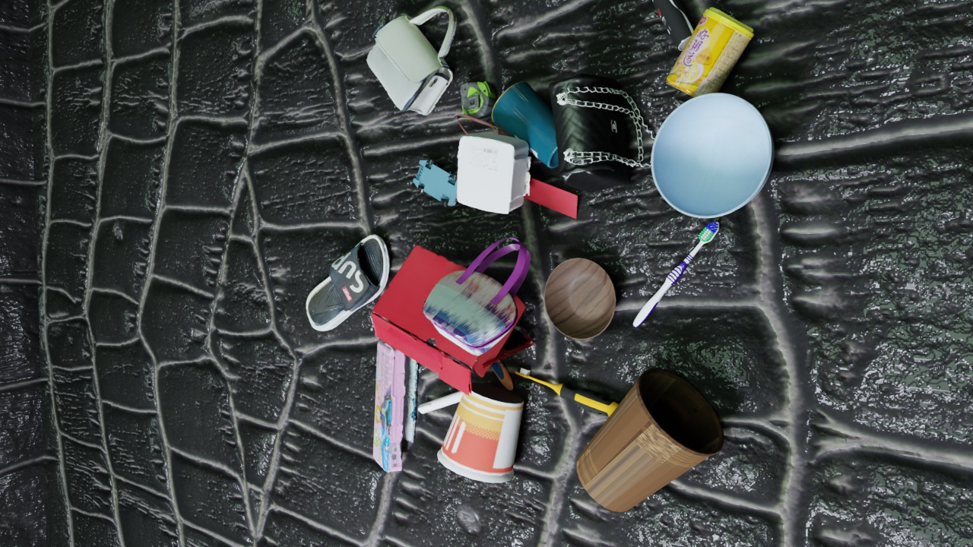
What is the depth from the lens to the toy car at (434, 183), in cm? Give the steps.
Opposite edges: (414, 177), (456, 202)
Actual span across the line of sight ≈ 8.4 cm
Span in pixels = √((456 - 414)² + (202 - 177)²) = 49 px
Focal length ≈ 700 px
Distance = focal length · actual span / span in pixels = 700 · 8.4 / 49 = 120.0 cm
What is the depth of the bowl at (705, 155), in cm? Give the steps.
Opposite edges: (712, 93), (712, 218)
Actual span across the line of sight ≈ 15.7 cm
Span in pixels = 218 - 93 = 125 px
Distance = focal length · actual span / span in pixels = 700 · 15.7 / 125 = 87.9 cm
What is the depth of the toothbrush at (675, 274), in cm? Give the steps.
Opposite edges: (718, 222), (632, 323)
Actual span across the line of sight ≈ 18.1 cm
Span in pixels = √((718 - 632)² + (323 - 222)²) = 133 px
Distance = focal length · actual span / span in pixels = 700 · 18.1 / 133 = 95.3 cm
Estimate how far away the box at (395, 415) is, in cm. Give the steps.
Opposite edges: (397, 349), (393, 472)
Actual span across the line of sight ≈ 22.5 cm
Span in pixels = √((397 - 393)² + (472 - 349)²) = 123 px
Distance = focal length · actual span / span in pixels = 700 · 22.5 / 123 = 128.0 cm
